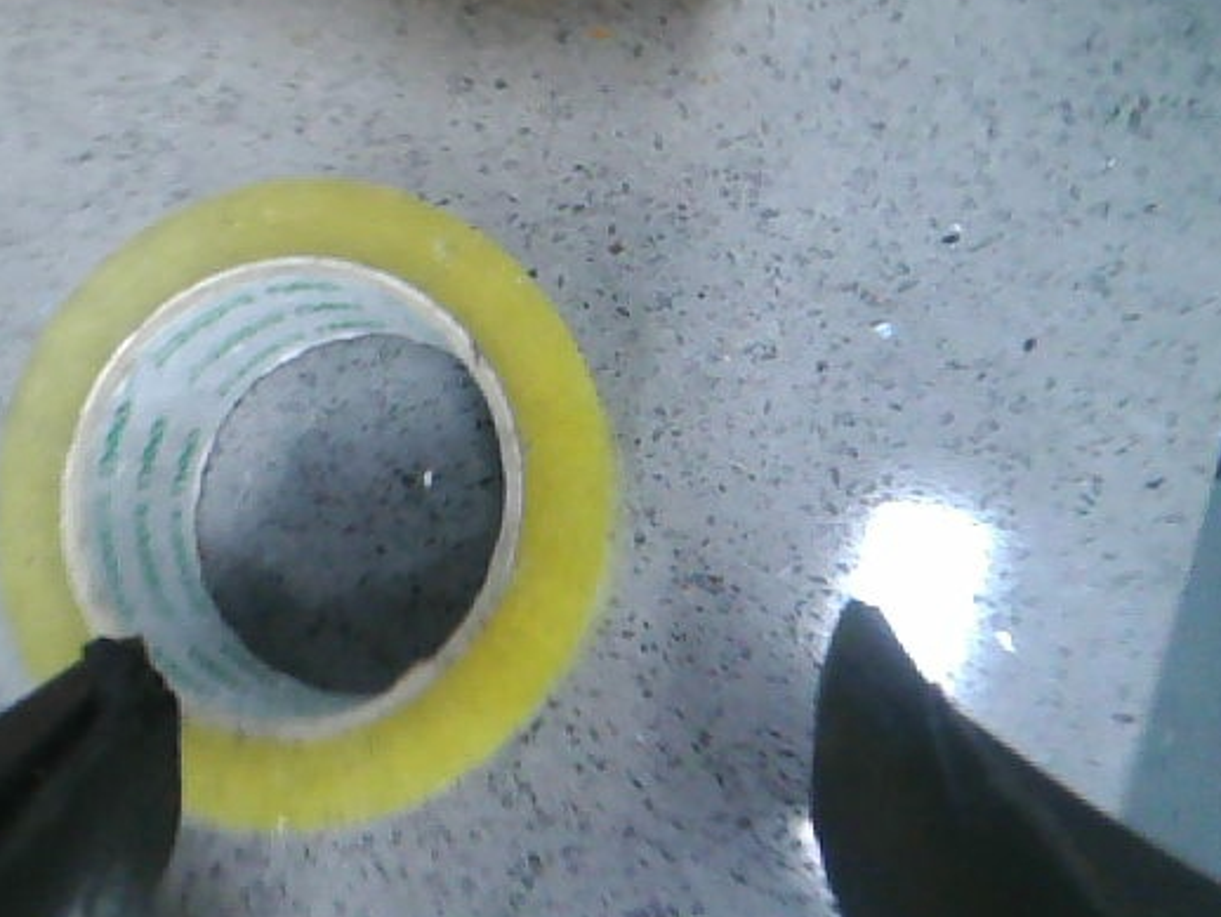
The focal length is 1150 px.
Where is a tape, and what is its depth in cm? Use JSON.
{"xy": [272, 269], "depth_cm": 20.6}
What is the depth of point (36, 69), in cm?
27.0
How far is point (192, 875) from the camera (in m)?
0.242
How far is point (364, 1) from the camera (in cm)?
25.9
